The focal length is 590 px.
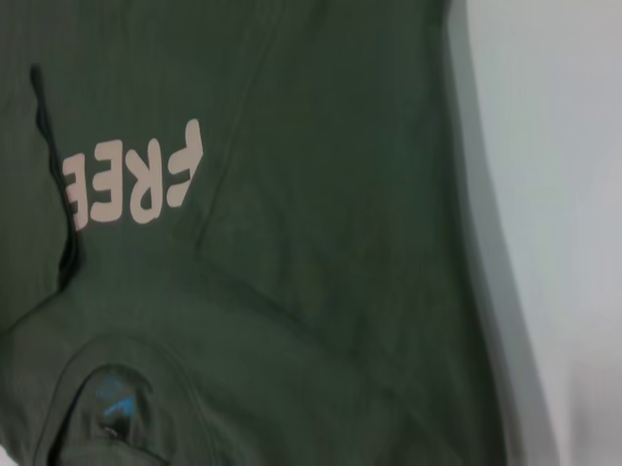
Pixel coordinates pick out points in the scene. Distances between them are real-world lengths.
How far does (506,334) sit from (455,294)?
0.079 ft

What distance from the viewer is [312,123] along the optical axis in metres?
0.29

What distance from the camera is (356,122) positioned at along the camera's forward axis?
268mm

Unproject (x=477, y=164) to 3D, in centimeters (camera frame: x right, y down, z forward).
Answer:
(6.4, -2.8, 23.5)

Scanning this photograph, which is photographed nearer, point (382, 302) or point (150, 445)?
point (382, 302)

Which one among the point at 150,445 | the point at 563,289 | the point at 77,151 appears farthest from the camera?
the point at 77,151

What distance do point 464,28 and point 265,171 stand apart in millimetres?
117

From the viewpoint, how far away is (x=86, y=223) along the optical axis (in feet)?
1.33

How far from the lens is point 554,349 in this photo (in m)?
0.21

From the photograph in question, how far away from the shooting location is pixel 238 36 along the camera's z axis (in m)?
0.33

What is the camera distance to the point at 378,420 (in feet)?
0.83

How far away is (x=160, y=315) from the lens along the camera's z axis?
34.8 cm

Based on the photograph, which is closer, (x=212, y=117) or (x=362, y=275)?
(x=362, y=275)

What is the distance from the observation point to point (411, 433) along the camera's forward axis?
0.24m

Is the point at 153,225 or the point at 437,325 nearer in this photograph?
the point at 437,325

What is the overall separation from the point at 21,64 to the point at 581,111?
1.443ft

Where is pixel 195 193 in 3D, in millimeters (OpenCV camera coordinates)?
(-69, -24, 338)

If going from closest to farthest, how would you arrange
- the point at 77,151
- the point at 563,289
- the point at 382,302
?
1. the point at 563,289
2. the point at 382,302
3. the point at 77,151

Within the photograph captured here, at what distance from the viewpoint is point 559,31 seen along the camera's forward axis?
22.0 centimetres

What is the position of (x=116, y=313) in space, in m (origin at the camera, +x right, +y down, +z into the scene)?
(-0.127, 0.049, 0.377)

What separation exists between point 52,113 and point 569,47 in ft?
1.22

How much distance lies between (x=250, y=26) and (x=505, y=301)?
0.655 ft

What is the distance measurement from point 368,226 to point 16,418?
332 millimetres
